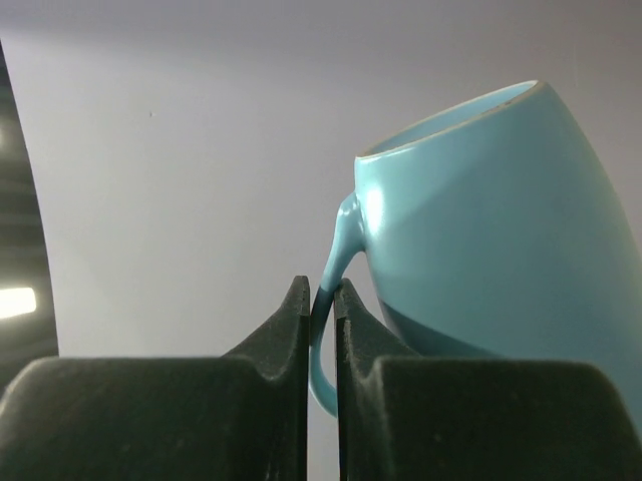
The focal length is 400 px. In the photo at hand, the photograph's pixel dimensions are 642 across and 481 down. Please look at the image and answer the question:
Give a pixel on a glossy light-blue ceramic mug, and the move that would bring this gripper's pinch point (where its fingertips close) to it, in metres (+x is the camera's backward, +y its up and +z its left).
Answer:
[482,221], offset (0.039, 0.023, -0.045)

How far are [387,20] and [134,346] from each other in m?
0.580

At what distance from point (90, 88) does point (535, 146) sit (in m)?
0.644

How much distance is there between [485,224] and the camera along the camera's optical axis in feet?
0.362

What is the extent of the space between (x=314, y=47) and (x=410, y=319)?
489 mm

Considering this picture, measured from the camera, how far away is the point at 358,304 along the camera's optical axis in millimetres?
113

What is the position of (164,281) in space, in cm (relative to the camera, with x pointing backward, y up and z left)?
(-57.0, -5.1, 23.7)

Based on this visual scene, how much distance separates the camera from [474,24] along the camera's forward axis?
48.9 cm

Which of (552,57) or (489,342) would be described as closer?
(489,342)

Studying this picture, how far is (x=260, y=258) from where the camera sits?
0.540 meters

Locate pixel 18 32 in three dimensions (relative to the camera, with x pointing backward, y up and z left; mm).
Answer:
(-579, 317, 459)

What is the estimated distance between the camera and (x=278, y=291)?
1.768 feet

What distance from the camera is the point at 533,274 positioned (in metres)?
0.111

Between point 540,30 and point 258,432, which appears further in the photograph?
point 540,30

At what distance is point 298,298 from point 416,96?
452 millimetres

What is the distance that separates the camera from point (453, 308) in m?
0.118

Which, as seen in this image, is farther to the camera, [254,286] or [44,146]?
[44,146]

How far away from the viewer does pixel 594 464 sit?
0.097ft
